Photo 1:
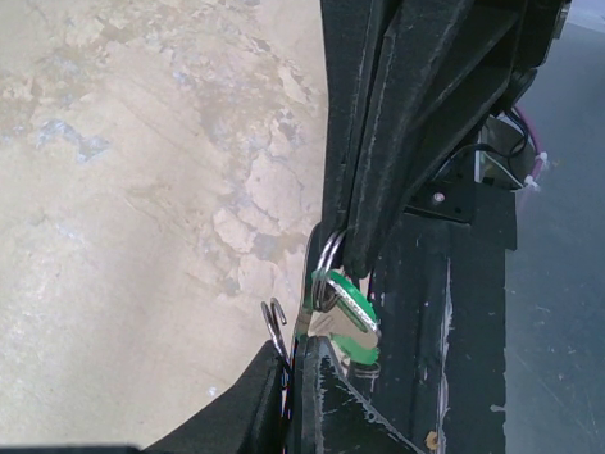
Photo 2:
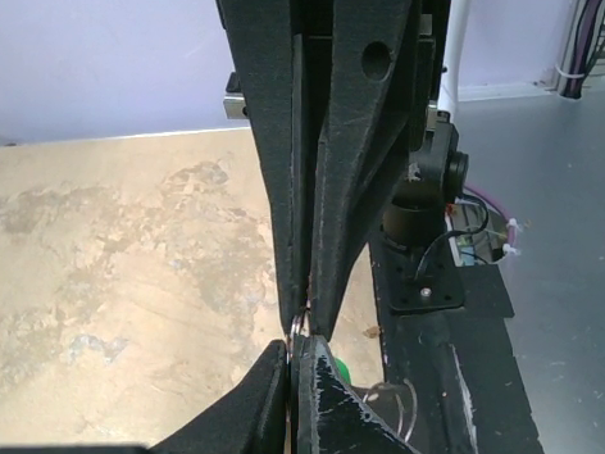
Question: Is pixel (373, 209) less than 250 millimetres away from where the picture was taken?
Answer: Yes

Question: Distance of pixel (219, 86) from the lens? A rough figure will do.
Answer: 786 millimetres

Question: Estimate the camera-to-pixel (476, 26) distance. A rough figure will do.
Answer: 717 millimetres

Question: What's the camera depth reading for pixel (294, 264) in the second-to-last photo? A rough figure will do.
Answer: 438 millimetres

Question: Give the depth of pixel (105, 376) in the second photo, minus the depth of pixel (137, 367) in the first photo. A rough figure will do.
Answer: 120 millimetres

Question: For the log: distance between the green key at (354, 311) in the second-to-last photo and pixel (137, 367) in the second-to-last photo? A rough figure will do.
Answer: 278 millimetres

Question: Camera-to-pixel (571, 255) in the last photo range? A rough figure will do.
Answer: 538 millimetres

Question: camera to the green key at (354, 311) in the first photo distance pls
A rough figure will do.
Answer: 136 millimetres

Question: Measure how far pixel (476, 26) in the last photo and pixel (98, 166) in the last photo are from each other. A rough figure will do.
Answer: 524 millimetres

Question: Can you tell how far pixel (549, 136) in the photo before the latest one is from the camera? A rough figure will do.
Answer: 563 millimetres

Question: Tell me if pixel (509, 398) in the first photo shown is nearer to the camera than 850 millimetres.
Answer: Yes

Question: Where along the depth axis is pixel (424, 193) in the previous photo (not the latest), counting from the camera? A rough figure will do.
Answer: 492 millimetres

